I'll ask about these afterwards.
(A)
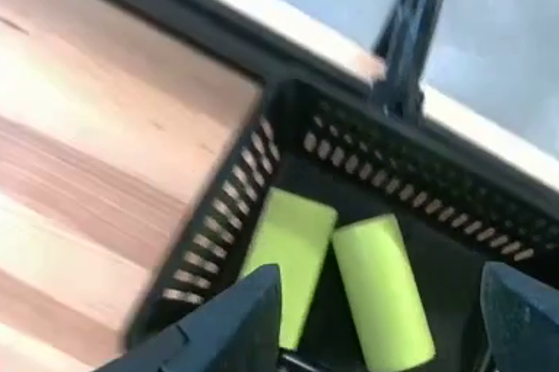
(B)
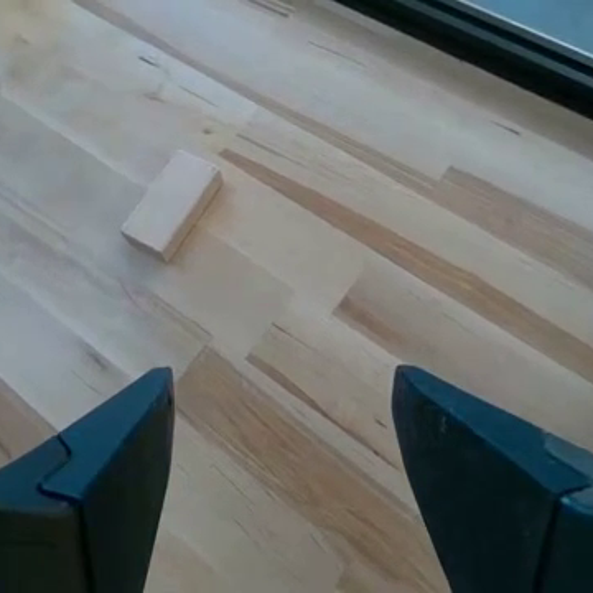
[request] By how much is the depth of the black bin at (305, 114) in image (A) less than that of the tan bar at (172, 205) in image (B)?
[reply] 11.7 cm
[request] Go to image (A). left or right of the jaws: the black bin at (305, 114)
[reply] left
